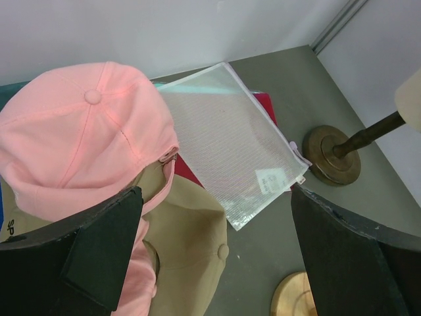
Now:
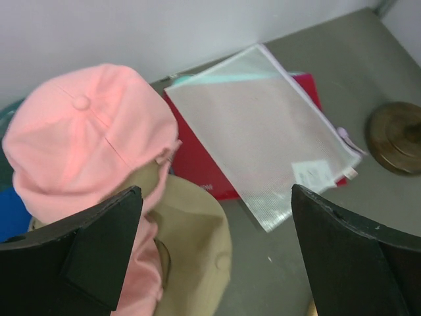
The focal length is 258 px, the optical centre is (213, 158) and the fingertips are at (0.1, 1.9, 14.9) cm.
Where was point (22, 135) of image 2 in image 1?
[22, 123]
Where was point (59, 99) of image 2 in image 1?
[68, 91]
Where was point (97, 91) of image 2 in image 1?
[107, 87]
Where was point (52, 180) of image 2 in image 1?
[53, 174]
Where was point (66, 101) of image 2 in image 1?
[76, 93]
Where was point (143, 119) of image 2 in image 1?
[154, 118]
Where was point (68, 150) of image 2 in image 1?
[74, 144]
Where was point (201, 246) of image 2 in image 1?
[194, 241]
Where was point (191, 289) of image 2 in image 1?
[189, 283]
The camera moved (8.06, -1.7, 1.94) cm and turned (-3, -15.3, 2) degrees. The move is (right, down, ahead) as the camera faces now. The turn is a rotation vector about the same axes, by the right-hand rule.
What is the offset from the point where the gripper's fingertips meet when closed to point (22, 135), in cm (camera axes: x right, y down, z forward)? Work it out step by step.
Same point in image 1: (22, 123)
Lens distortion: small
Corrected for the turn = (22, 123) rotated by (3, 15.3, -2) degrees = (111, 120)
Shift in x = 111 - 22 = 89 px
Pixels from centre = 111 - 213 = -102 px
Depth = (focal length * move right - pixels from centre * move ahead) / shift = (258 * 8.06 - (-102) * 1.94) / 89 = (2079.48 - (-197.88)) / 89 = 2277.36 / 89 = 25.6 cm
Right of the camera: about -19.3 cm
Down from the camera: about -2.3 cm
From the fingertips = (right, down, depth) - fingertips = (-19.3, -2.3, 25.6) - (0.1, 1.9, 14.9) = (-19.4, -4.2, 10.7) cm
Between the fingers? no
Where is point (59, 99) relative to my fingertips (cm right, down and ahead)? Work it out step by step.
Same point in image 1: (68, 91)
Lens distortion: small
Corrected for the turn = (68, 91) rotated by (3, 15.3, -2) degrees = (145, 88)
Shift in x = 145 - 59 = 86 px
Pixels from centre = 145 - 213 = -68 px
Depth = (focal length * move right - pixels from centre * move ahead) / shift = (258 * 8.06 - (-68) * 1.94) / 86 = (2079.48 - (-131.92)) / 86 = 2211.4 / 86 = 25.7 cm
Right of the camera: about -15.6 cm
Down from the camera: about -5.9 cm
From the fingertips = (right, down, depth) - fingertips = (-15.6, -5.9, 25.7) - (0.1, 1.9, 14.9) = (-15.7, -7.8, 10.8) cm
Between the fingers? no
